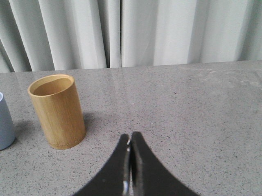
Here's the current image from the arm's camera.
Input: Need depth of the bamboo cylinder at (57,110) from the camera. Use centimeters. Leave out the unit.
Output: 35.0
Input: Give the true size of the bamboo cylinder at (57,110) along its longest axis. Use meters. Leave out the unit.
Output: 0.149
